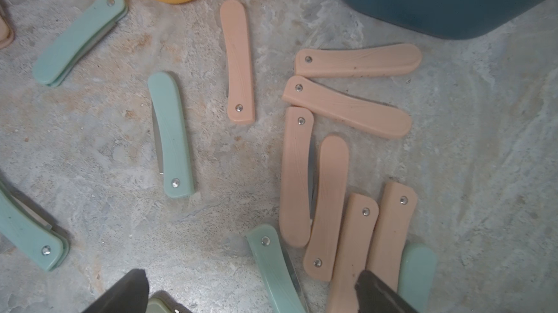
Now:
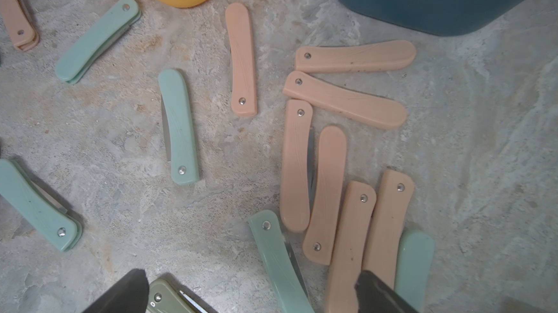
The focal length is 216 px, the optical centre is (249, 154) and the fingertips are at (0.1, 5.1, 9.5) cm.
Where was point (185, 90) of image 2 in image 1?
[178, 95]
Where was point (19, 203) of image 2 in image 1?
out of view
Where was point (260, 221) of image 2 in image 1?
[259, 237]
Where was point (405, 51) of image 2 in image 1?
[410, 55]
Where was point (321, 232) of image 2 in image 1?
[322, 247]
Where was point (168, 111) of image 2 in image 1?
[159, 119]
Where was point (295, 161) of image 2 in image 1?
[296, 173]
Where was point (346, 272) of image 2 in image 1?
[348, 288]
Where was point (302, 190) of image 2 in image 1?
[302, 204]
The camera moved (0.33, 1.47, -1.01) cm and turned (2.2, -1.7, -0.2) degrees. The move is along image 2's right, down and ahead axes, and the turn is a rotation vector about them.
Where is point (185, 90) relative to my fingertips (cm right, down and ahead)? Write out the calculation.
In image 1: (178, 95)
Lens distortion: small
Without the rotation = (178, 95) rotated by (-2.2, 1.7, 0.2) degrees = (186, 104)
Parallax in y = 104 − 90 = 14 px
Pixels from centre = 104 − 154 = -50 px
Depth = (focal length × move down − pixels from centre × move ahead) / parallax = (216 × 1.47 − (-50) × (-1.01)) / 14 = (317.52 − 50.5) / 14 = 267.02 / 14 = 19.1 cm
Right of the camera ≈ -5.7 cm
Down from the camera ≈ -5.3 cm
From the fingertips = (right, down, depth) − fingertips = (-5.7, -5.3, 19.1) − (0.1, 5.1, 9.5) = (-5.8, -10.4, 9.6) cm
Between the fingers? no
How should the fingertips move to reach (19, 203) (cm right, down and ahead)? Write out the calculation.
In image 1: out of view, so can't triangulate
Depth by eye ≈ 18.1 cm
Right of the camera ≈ -19.4 cm
Down from the camera ≈ 3.8 cm
From the fingertips = (right, down, depth) − fingertips = (-19.4, 3.8, 18.1) − (0.1, 5.1, 9.5) = (-19.5, -1.3, 8.6) cm
Between the fingers? no
